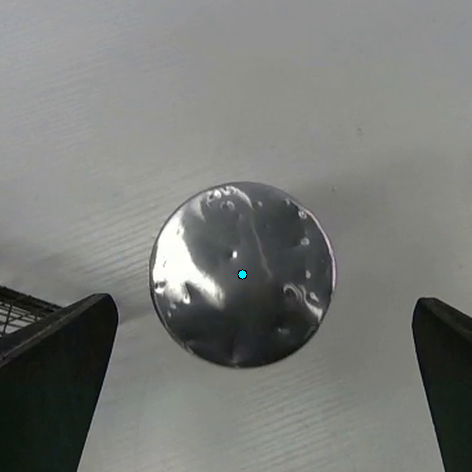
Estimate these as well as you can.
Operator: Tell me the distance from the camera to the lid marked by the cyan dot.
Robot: 15 centimeters
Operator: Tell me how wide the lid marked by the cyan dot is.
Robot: 5 centimeters
